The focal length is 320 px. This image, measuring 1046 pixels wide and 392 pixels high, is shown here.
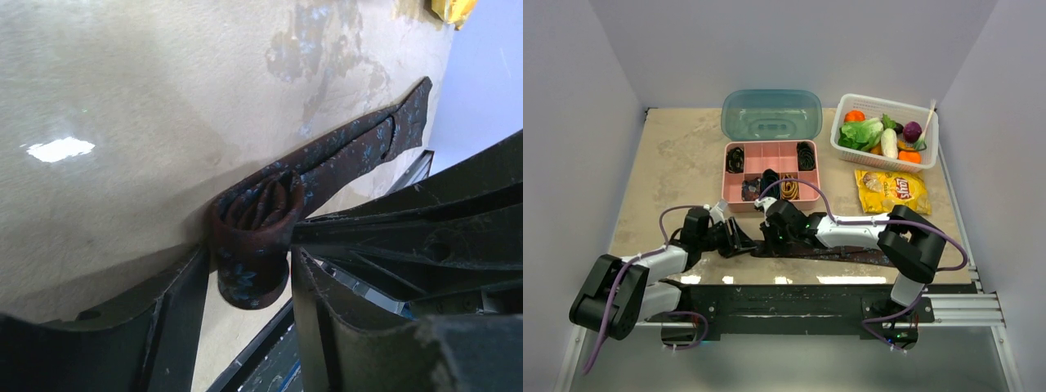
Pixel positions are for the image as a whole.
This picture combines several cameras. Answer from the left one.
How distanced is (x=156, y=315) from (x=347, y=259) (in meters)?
0.123

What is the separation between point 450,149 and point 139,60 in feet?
2.462

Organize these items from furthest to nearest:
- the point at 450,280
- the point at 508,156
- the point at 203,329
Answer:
the point at 203,329
the point at 450,280
the point at 508,156

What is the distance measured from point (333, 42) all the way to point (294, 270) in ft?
0.526

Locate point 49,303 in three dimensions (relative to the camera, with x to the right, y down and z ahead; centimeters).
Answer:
(-6.9, 3.3, 10.0)

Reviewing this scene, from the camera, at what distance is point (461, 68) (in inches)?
24.75

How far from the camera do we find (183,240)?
0.469ft

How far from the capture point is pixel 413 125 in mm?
425

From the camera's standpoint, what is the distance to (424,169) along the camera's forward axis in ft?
2.266

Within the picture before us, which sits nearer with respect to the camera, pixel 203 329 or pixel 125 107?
pixel 125 107

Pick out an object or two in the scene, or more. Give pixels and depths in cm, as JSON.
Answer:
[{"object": "coil", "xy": [254, 222], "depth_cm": 14.5}]

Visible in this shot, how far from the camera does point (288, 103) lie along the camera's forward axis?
0.605ft

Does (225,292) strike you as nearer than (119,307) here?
No

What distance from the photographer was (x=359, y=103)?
0.920 feet

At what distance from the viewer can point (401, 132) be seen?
1.206 feet

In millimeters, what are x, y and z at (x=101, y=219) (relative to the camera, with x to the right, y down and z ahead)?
(-56, 7, 108)

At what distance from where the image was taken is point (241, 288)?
0.143m

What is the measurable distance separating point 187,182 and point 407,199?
0.326ft
